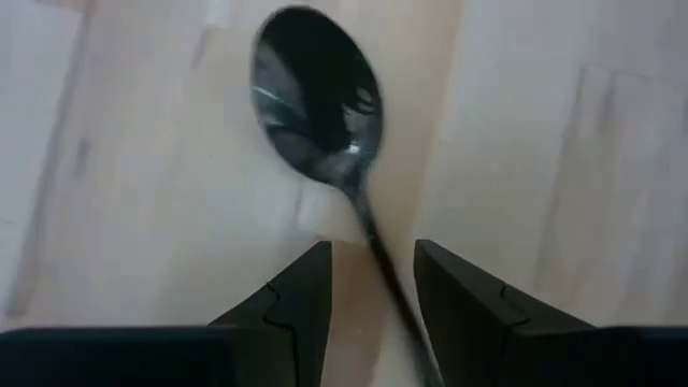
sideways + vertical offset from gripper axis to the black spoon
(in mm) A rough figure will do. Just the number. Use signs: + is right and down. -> [-19, -49]
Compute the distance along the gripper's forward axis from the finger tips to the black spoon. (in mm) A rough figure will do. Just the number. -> 15
